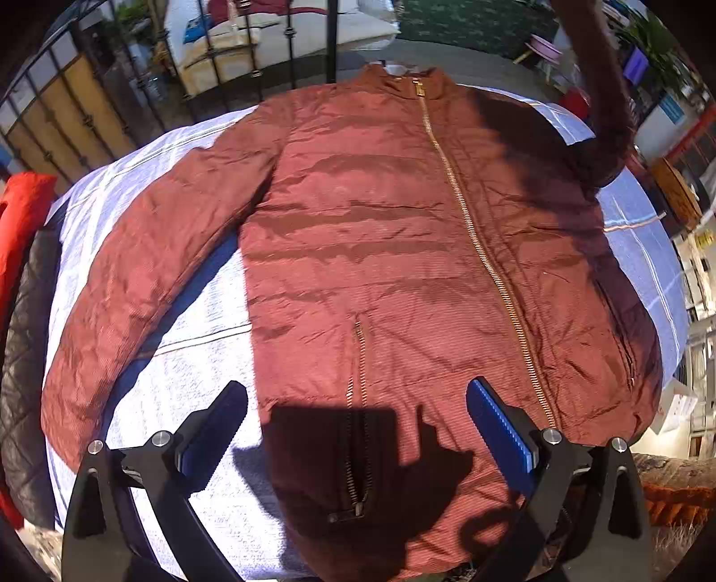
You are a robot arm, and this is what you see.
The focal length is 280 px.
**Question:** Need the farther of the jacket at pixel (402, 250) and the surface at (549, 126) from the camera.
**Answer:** The surface at (549, 126)

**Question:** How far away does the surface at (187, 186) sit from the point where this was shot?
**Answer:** Approx. 9.1 inches

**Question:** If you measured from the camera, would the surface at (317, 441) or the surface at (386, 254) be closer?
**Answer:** The surface at (317, 441)

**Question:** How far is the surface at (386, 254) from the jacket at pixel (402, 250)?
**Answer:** Approx. 0.6 inches

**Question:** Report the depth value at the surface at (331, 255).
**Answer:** Approx. 9.3 inches

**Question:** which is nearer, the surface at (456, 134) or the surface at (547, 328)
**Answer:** The surface at (547, 328)

